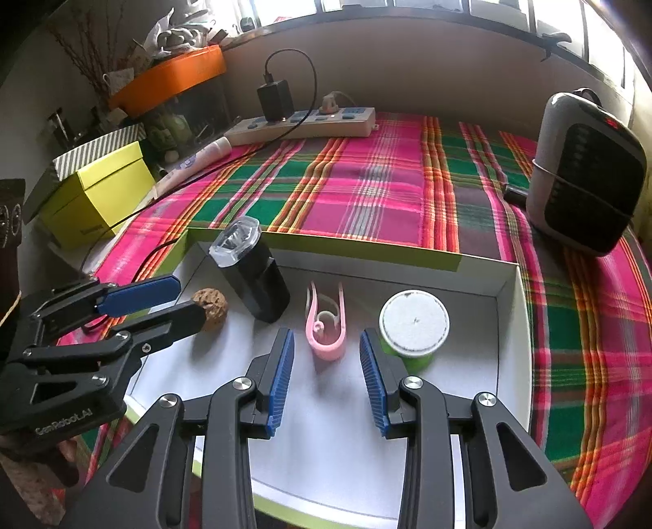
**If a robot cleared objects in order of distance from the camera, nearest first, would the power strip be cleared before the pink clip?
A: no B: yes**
A

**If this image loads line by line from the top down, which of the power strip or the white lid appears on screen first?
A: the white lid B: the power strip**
B

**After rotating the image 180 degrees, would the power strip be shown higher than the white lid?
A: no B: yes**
A

